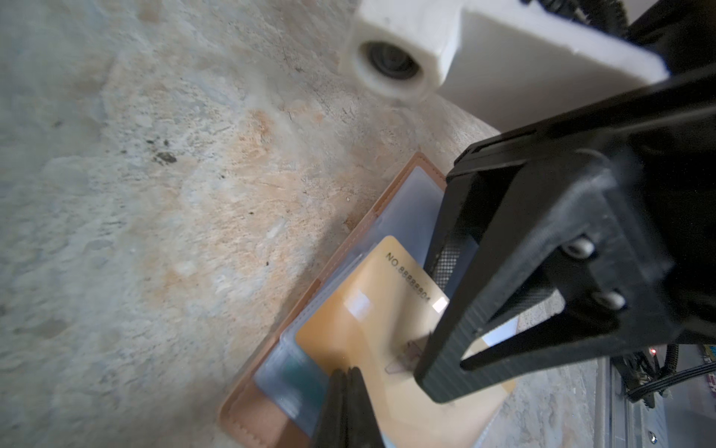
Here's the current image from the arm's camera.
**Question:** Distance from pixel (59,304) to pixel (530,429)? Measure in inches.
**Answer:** Estimated: 9.9 inches.

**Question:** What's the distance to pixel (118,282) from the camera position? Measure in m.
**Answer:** It's roughly 0.079 meters from the lens.

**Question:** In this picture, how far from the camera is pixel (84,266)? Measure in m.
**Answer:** It's about 0.076 meters away.

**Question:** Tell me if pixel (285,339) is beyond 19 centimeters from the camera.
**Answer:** No.

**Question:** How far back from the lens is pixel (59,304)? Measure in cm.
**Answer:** Maybe 7.2 centimeters.

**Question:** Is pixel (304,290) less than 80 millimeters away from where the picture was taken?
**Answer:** No.

